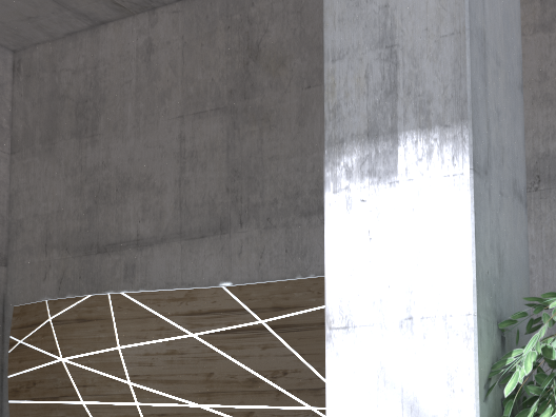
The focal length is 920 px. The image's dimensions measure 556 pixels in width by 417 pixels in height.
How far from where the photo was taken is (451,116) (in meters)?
2.35

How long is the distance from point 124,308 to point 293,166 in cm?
162

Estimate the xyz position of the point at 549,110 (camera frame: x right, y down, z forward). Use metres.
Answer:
(1.65, -0.59, 5.78)

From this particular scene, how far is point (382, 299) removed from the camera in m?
2.32

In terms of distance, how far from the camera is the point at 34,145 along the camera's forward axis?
26.2 ft

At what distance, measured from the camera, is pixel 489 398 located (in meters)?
2.21

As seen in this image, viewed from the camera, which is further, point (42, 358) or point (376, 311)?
point (42, 358)

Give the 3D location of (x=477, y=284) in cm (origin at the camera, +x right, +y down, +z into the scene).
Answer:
(48, 18, 222)

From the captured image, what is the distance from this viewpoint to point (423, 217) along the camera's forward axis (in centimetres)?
232

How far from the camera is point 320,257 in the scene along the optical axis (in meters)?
6.34

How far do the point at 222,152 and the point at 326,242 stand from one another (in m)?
4.58

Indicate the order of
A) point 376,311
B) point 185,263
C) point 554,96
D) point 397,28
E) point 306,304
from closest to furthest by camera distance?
1. point 376,311
2. point 397,28
3. point 554,96
4. point 306,304
5. point 185,263

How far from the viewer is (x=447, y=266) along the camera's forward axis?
88.9 inches

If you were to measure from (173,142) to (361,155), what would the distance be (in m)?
4.89

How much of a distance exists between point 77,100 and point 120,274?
5.17ft

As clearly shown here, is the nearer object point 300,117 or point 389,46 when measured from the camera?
point 389,46

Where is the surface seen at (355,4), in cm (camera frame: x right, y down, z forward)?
(21, -53, 256)

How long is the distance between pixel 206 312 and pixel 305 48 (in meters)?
1.99

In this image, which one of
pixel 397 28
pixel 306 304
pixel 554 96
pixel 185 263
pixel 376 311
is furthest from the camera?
pixel 185 263

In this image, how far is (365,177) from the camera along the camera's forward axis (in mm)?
2427

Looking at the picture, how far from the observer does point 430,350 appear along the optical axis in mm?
2226

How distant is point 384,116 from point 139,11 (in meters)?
5.53

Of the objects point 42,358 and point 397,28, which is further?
point 42,358
